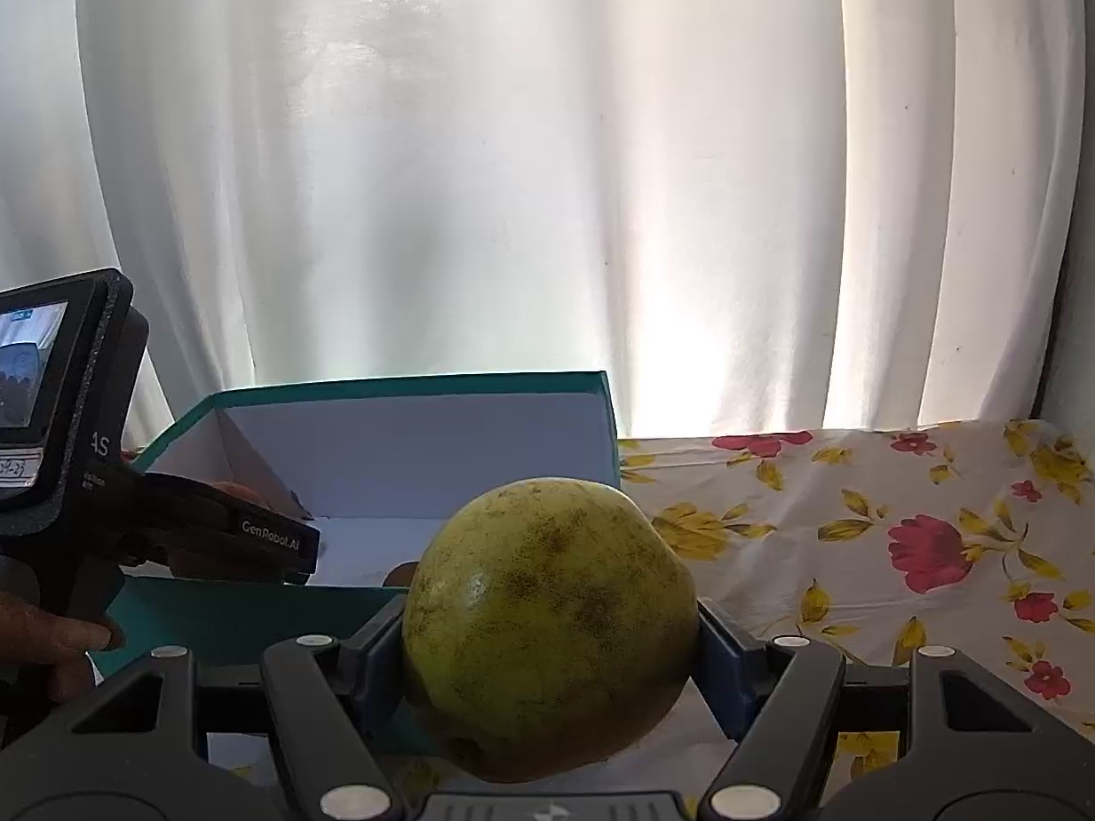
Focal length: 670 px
Width-wise, the green-yellow fruit at (552, 613) comes in at 0.052 m.
The photo places the green-yellow fruit at (552, 613) at a depth of 0.101 m.
